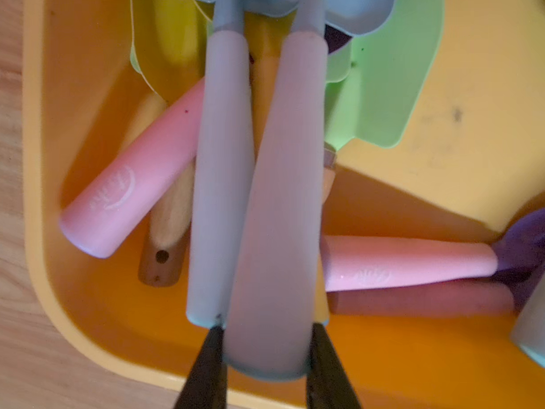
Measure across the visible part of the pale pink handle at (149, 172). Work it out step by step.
True size ≈ 2.3 cm
Edge pixels: (125, 149), (166, 189)
Size in the image = √((166 − 125)² + (189 − 149)²) = 57 px
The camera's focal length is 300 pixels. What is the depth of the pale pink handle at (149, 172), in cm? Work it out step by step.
Depth = focal length × true size ÷ size in the image = 300 × 2.3 ÷ 57 = 12.1 cm
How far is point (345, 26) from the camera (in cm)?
12.2
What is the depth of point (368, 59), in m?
0.148
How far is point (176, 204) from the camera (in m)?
0.150
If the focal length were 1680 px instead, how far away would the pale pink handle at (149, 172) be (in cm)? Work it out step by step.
Depth = focal length × true size ÷ size in the image = 1680 × 2.3 ÷ 57 = 67.8 cm
